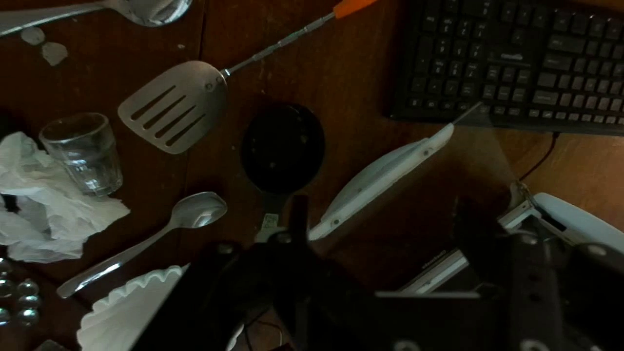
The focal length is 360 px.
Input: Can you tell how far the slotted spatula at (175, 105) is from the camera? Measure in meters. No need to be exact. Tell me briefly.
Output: Depth: 0.33 m.
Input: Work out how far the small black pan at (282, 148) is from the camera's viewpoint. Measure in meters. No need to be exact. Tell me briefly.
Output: Roughly 0.37 m.
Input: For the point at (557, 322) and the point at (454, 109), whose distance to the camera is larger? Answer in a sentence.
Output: The point at (454, 109), it's more distant.
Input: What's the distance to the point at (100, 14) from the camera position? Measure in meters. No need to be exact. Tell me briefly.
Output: Roughly 0.29 m from the viewpoint.
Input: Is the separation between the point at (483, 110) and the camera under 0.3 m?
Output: no
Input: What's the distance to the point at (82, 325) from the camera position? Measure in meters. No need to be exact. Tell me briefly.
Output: Close to 0.34 m.
